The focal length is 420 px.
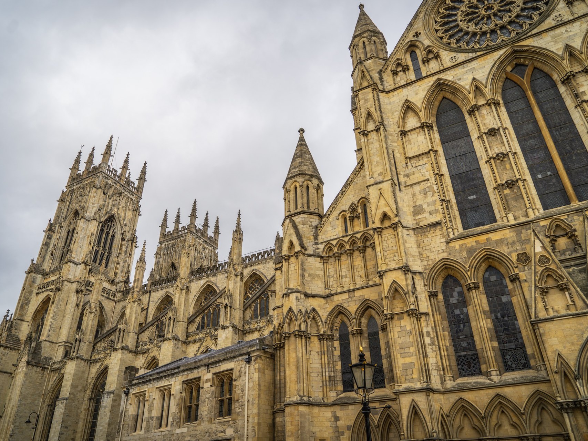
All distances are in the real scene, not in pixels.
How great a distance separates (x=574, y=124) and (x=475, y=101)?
3290 mm

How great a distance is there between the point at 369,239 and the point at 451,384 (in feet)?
17.7

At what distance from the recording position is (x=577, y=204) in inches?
492

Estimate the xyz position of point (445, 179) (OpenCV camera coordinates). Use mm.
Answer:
(5429, -1460, 15106)

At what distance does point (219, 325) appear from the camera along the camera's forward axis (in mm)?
30370

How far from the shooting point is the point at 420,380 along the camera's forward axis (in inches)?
462

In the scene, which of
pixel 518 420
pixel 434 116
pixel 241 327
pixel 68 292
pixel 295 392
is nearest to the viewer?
pixel 518 420

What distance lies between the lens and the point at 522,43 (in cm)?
1561

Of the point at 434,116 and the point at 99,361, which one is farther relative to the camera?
the point at 99,361

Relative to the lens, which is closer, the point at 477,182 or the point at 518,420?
the point at 518,420

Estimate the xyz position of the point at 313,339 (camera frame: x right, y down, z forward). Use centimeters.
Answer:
(66, 402, 1426)

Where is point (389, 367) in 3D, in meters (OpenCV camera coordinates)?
(2.93, 4.50, 12.95)

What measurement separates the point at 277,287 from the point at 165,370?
7103 millimetres

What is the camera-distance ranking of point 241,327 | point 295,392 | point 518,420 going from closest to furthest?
point 518,420 → point 295,392 → point 241,327

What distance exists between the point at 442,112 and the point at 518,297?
26.0 feet

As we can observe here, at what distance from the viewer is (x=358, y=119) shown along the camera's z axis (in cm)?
1795

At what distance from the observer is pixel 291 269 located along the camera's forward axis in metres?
15.4

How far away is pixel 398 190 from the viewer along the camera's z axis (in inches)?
598

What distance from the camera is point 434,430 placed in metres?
11.1

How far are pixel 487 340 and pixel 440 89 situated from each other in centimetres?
987

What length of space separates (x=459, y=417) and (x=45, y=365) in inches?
1553

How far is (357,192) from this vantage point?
16401 mm

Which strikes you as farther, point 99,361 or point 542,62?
point 99,361
